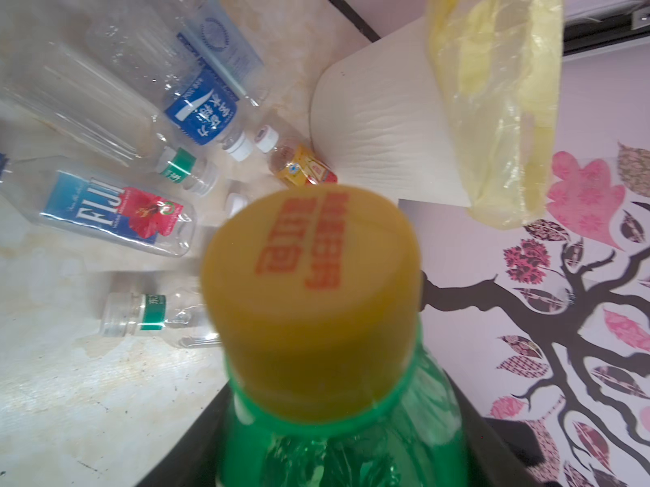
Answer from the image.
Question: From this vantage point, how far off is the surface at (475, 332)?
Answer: about 60.4 cm

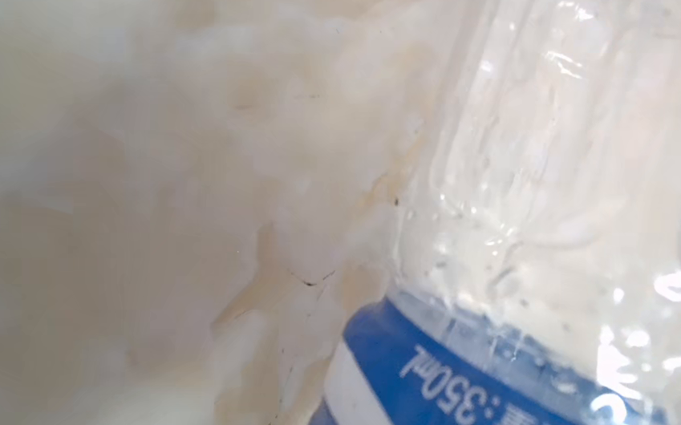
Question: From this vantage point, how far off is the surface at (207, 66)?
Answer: about 14.4 cm

